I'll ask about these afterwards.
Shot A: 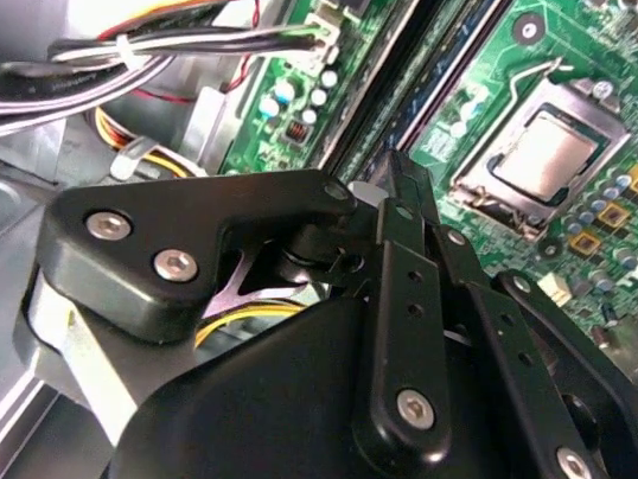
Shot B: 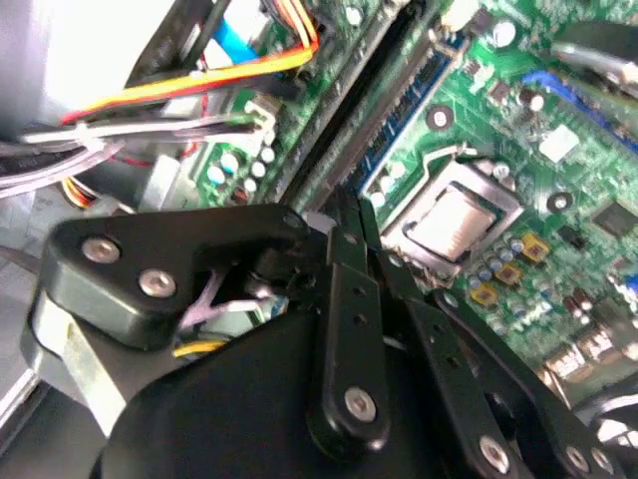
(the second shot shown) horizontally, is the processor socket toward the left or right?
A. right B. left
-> A
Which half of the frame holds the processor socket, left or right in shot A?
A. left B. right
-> B
